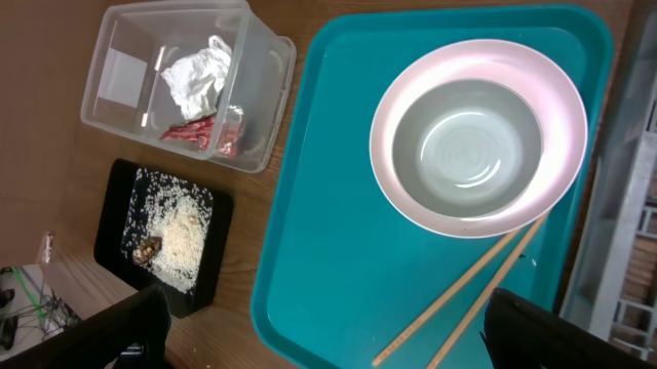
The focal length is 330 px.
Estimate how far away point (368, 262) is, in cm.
36.1
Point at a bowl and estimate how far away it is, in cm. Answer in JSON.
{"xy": [477, 137], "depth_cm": 31.1}
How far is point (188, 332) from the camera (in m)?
0.49
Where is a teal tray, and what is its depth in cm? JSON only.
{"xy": [356, 270], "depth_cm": 36.7}
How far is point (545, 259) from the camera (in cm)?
27.8
